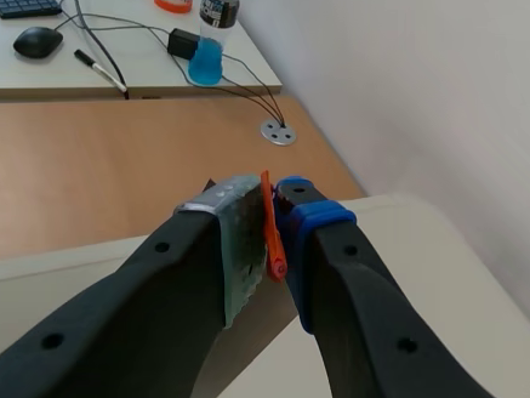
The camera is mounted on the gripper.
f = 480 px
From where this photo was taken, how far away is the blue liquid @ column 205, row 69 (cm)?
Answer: Roughly 97.5 centimetres from the viewpoint.
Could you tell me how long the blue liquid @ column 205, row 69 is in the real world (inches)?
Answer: Roughly 3.6 inches at its longest.
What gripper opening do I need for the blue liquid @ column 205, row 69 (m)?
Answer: I'd put it at 0.062 metres.
